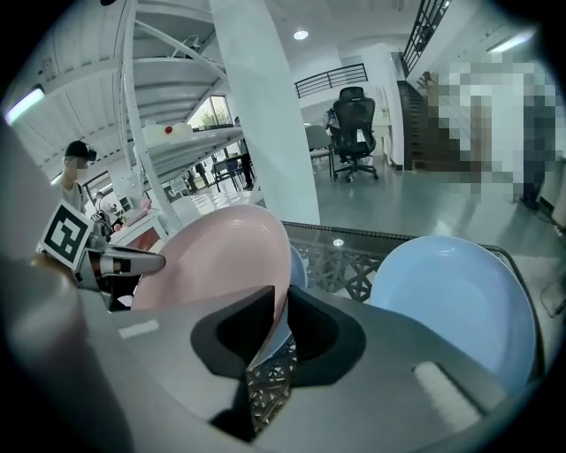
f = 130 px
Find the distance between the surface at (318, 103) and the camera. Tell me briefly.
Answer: 423.2 centimeters from the camera.
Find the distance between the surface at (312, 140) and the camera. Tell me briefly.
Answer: 145.2 centimeters from the camera.
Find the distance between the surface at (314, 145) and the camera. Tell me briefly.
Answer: 148.7 centimeters from the camera.
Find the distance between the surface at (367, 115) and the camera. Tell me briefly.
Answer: 115.9 centimeters from the camera.
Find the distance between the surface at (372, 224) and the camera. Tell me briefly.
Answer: 86.3 centimeters from the camera.
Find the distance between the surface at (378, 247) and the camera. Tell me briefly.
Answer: 21.5 centimeters from the camera.
